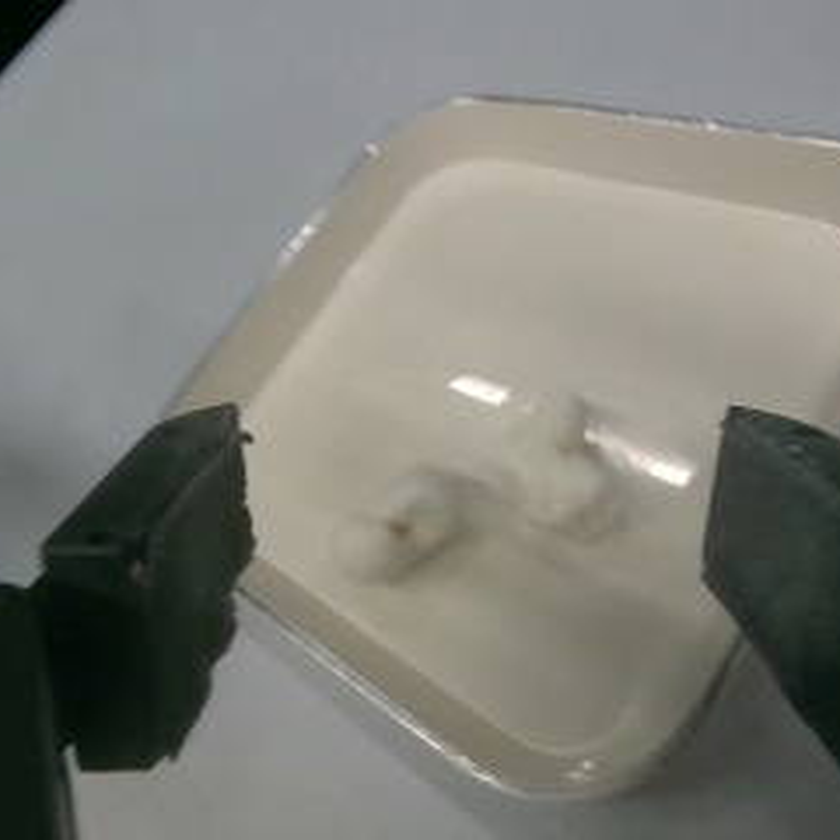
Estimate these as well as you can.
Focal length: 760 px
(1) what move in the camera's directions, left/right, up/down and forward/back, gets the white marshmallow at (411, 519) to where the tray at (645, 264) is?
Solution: 5.9 centimetres right; 6.1 centimetres up; 2.8 centimetres forward.
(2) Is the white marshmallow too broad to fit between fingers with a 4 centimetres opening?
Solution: No.
